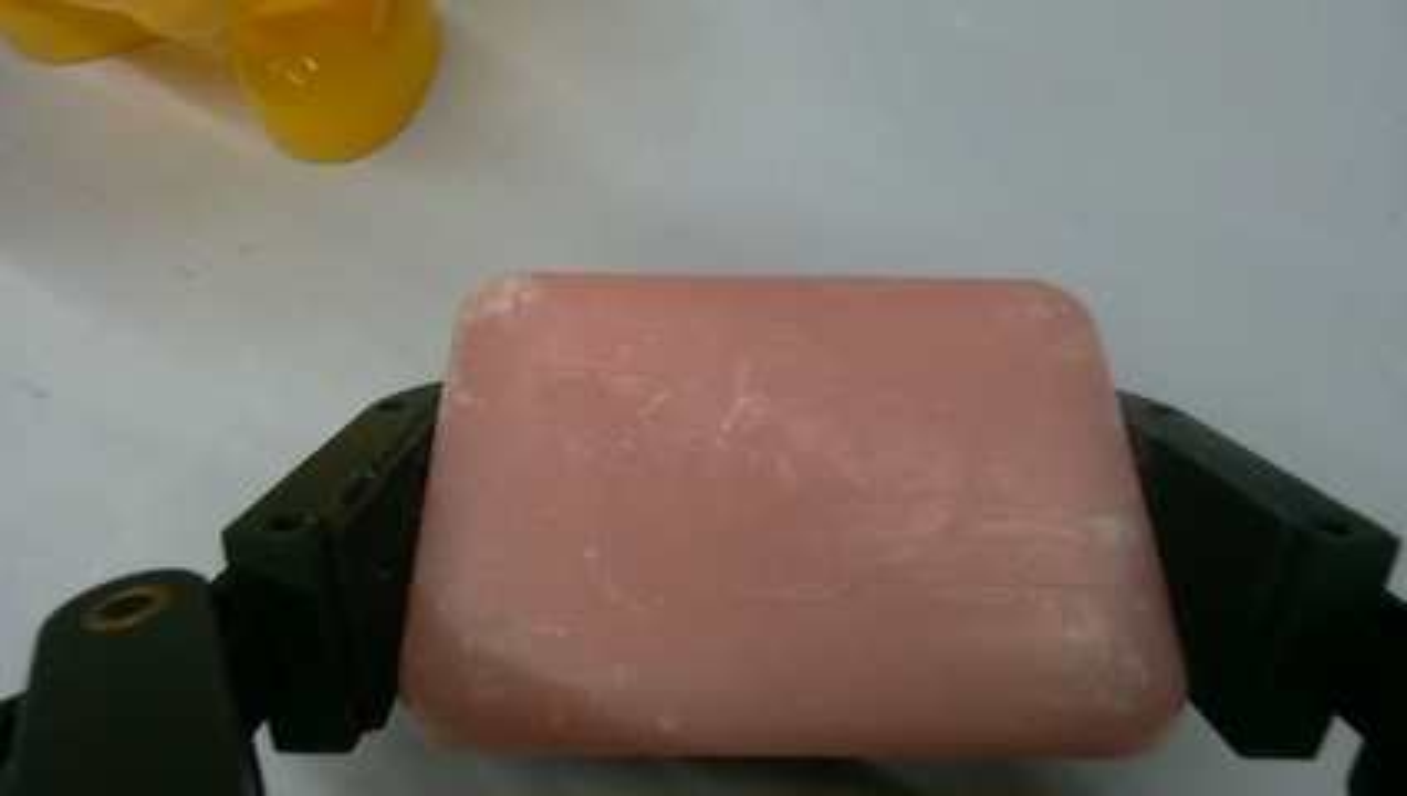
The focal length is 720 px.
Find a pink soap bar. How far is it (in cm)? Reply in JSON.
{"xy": [788, 538], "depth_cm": 6.9}
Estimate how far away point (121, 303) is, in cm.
11.6
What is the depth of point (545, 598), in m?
0.07
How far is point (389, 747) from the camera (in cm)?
7.7
